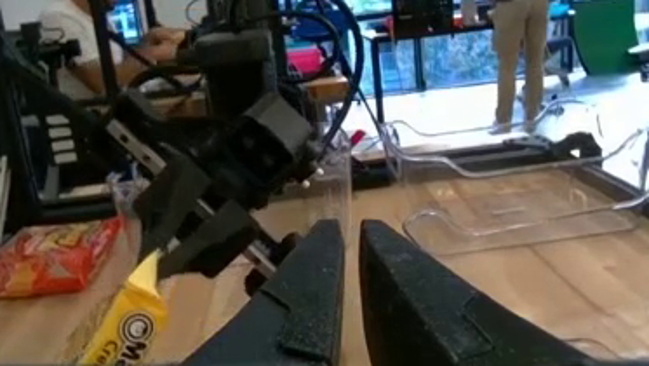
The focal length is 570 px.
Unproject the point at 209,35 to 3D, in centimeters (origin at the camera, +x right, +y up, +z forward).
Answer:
(-8.8, 11.3, 43.1)

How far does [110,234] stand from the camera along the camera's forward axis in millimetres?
646

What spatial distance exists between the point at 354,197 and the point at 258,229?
0.374 m

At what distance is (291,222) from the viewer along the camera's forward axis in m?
0.603

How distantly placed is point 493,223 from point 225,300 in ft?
0.956

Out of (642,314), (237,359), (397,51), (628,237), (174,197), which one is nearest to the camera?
(237,359)

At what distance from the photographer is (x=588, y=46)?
473.9 cm

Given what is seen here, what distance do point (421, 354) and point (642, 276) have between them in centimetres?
48.4

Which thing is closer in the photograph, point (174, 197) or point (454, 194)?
point (174, 197)

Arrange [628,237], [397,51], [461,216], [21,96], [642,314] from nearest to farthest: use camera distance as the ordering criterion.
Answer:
[642,314] → [628,237] → [461,216] → [21,96] → [397,51]

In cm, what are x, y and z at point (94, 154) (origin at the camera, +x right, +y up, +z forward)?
(-15.3, 1.9, 37.5)

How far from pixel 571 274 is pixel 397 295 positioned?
0.466 m

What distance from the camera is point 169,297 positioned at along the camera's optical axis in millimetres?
529

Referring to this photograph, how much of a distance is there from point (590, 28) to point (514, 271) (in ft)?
15.881

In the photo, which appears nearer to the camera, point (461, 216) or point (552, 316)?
point (552, 316)

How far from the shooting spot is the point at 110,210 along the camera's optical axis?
0.739 meters

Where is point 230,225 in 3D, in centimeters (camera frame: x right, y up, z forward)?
(-6.0, -2.7, 36.1)

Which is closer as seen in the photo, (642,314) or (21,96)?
(642,314)

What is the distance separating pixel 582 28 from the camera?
4693mm

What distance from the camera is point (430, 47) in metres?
4.430

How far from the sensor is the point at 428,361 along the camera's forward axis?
0.229 ft

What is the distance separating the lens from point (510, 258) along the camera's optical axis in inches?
21.08

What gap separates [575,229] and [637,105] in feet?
13.131
